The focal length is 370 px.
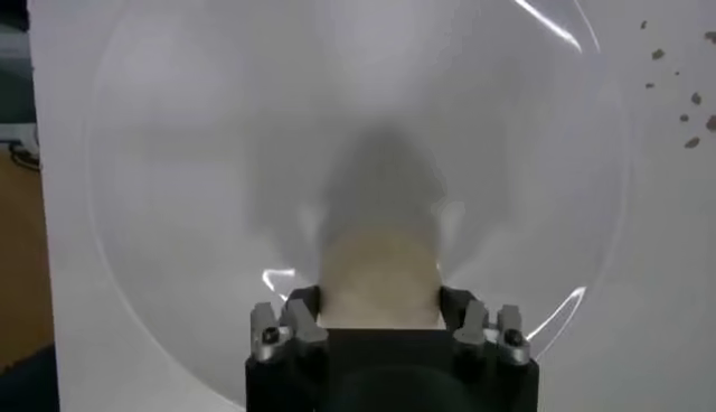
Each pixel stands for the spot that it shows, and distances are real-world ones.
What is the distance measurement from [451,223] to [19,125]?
0.91m

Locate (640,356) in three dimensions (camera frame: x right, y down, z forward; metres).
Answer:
(0.199, 0.104, 0.263)

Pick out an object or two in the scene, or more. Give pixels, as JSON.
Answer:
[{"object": "baozi", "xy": [378, 274]}]

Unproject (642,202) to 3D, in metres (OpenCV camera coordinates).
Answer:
(0.195, -0.006, 0.256)

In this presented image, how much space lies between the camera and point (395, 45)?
0.23m

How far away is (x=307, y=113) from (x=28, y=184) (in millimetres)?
1151

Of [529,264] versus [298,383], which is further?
[529,264]

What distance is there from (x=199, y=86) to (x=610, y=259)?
297mm

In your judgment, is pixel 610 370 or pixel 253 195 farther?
pixel 610 370

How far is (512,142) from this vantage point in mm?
243

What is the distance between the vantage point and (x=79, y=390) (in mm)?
243

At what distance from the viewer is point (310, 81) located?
9.24 inches

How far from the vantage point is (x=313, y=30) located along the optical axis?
23.1cm

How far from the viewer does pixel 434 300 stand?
22.7 cm

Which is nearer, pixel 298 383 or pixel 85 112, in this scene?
pixel 298 383

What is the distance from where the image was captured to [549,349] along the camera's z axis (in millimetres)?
257

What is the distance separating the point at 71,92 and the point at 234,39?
0.364 ft

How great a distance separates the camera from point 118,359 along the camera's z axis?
24.3 cm
